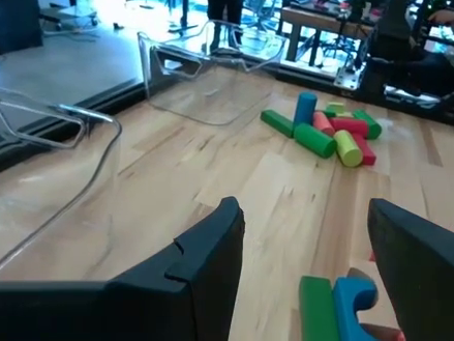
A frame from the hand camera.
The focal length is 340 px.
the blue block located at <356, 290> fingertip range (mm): 174
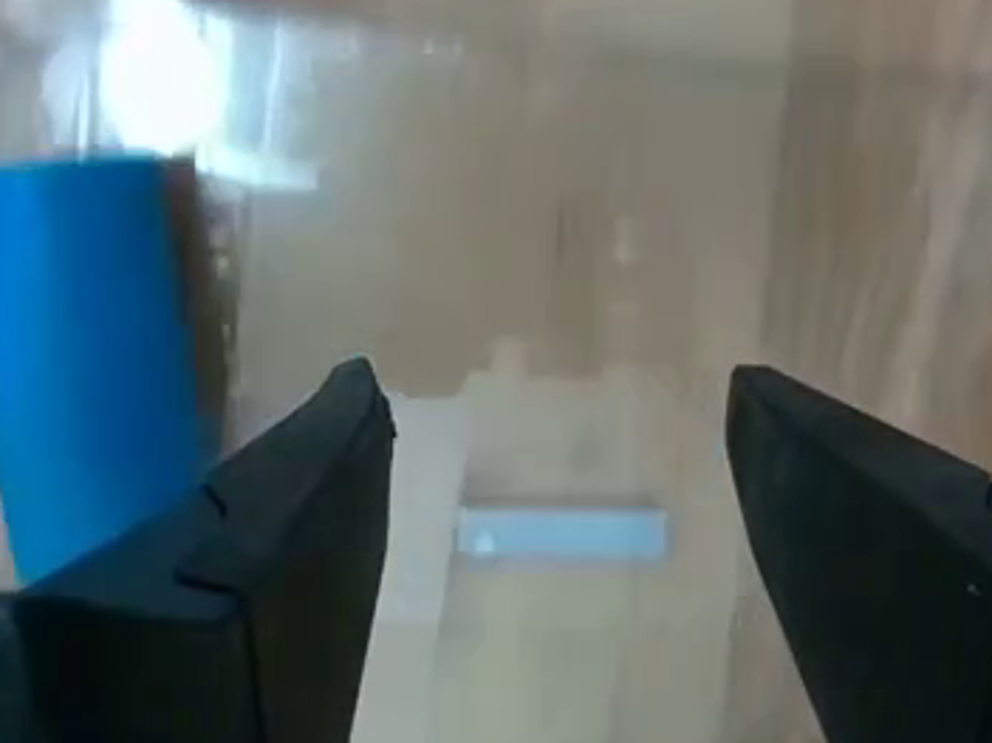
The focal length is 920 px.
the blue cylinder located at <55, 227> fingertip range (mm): 78
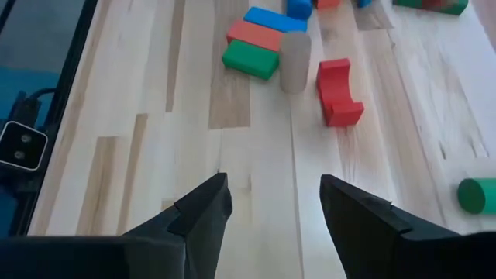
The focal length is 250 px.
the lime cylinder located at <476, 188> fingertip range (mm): 191
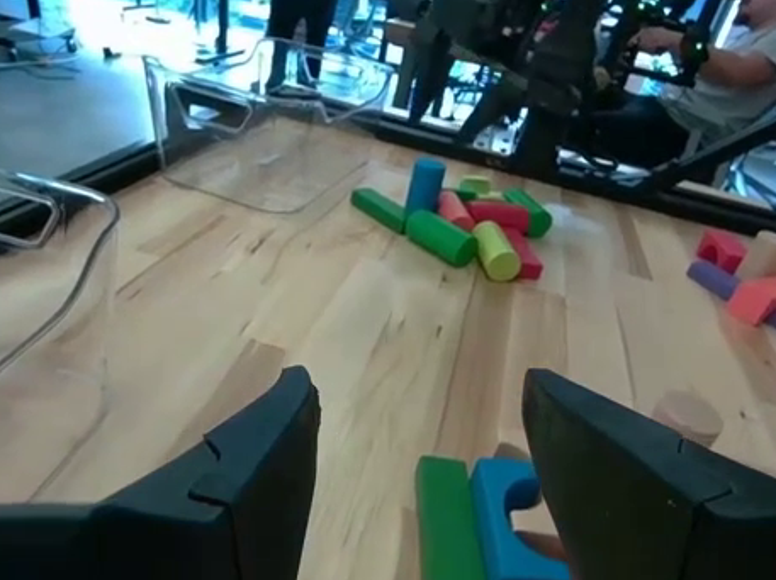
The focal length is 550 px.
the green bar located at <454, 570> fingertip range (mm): 153
